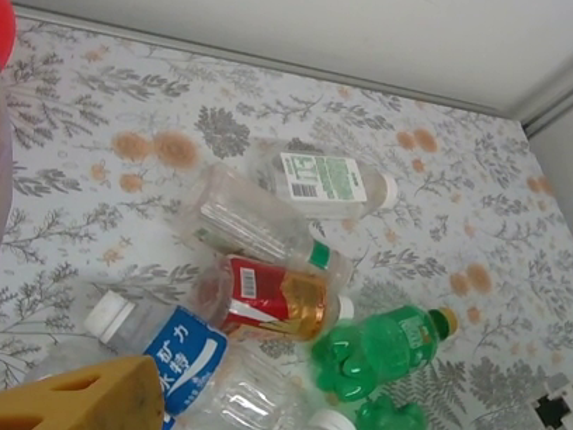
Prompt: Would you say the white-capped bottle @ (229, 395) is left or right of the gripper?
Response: left

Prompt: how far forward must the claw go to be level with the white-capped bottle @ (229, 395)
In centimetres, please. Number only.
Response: 20

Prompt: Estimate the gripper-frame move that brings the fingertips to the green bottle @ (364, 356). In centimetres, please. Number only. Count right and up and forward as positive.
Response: -1, -26, 28

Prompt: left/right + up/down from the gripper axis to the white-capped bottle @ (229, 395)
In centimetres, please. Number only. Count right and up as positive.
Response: -10, -22

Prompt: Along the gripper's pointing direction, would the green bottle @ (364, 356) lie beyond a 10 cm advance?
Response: Yes.

